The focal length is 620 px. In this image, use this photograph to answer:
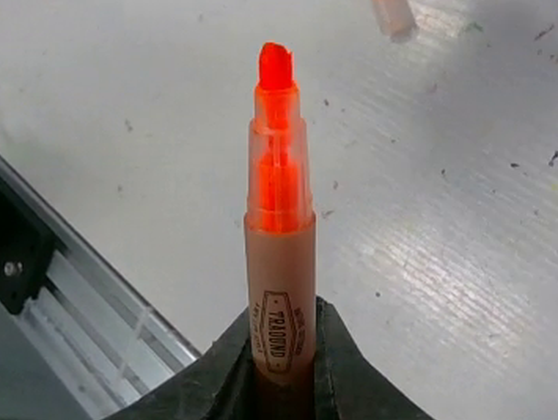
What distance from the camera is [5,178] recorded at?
0.487m

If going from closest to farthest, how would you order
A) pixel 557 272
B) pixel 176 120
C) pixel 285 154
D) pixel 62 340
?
pixel 285 154 < pixel 557 272 < pixel 176 120 < pixel 62 340

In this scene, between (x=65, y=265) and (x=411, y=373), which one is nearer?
(x=411, y=373)

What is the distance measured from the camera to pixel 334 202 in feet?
0.998

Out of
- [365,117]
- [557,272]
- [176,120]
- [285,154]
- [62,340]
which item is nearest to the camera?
[285,154]

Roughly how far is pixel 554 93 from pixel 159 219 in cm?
23.5

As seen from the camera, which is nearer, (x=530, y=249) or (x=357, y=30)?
(x=530, y=249)

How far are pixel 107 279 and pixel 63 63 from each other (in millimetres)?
163

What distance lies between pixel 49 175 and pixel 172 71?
0.452 ft

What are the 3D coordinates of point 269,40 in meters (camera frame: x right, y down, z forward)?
(-0.005, -0.091, 0.338)

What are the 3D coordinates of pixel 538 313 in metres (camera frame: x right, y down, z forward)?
(0.104, 0.042, 0.240)

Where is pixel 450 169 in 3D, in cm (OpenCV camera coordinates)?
(7.5, -1.8, 26.8)

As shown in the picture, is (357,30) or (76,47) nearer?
(357,30)

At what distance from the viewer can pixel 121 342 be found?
39.3cm

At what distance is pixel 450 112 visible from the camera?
0.886ft

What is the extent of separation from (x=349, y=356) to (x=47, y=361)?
382 millimetres

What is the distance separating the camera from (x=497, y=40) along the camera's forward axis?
0.852ft

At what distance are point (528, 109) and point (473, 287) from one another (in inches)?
3.03

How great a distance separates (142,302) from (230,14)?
0.180 m

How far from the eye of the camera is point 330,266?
30.2 centimetres

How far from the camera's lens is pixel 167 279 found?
373 mm

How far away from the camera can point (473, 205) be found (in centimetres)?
26.0

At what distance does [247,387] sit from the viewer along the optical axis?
0.336 ft
